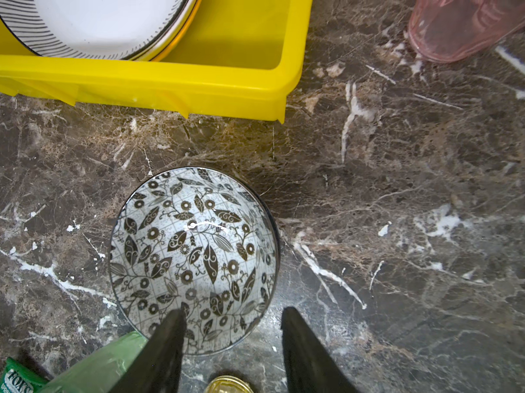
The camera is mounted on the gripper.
Question: By how much should the gripper move forward to bring its tips level with the black-striped plate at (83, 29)?
Answer: Approximately 226 mm.

Question: Should the jaws be shifted right to match up with the floral bowl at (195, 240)? Return a boolean.
Answer: False

Question: Align with the black-striped plate: left or right?
Answer: Left.

Question: Is the pink tumbler inside 100 mm of the manipulator's finger tips? Return a boolean.
Answer: False

